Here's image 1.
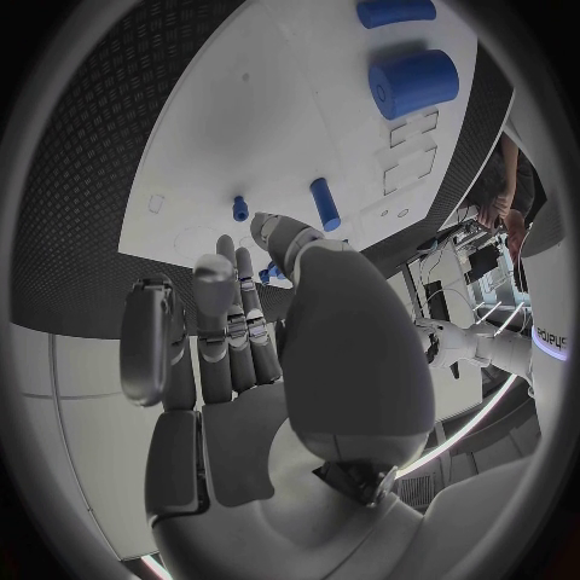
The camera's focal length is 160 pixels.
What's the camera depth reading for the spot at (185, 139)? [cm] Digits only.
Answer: 7.8
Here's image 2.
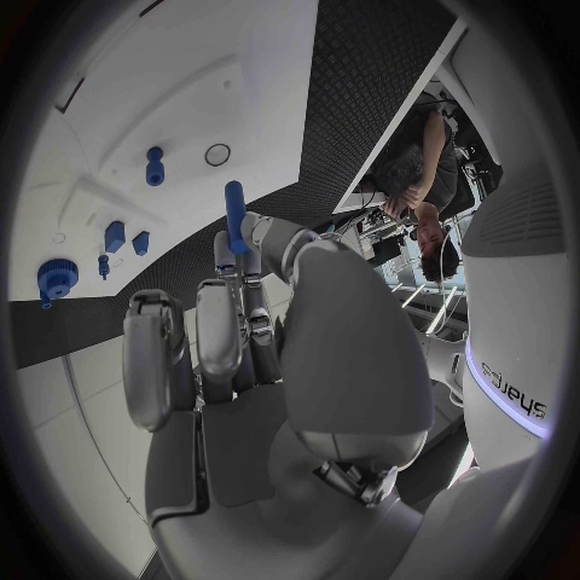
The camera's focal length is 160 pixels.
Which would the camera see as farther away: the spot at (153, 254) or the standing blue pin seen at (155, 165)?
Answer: spot at (153, 254)
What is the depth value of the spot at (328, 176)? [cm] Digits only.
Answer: 24.6
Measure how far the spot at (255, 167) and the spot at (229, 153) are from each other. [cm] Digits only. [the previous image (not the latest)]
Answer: 2.3
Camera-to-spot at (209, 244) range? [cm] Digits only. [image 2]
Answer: 28.5
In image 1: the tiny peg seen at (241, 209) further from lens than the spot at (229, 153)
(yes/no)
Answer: Yes
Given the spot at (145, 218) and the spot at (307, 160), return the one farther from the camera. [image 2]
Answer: spot at (307, 160)
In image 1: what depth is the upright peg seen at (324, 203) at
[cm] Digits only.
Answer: 13.0
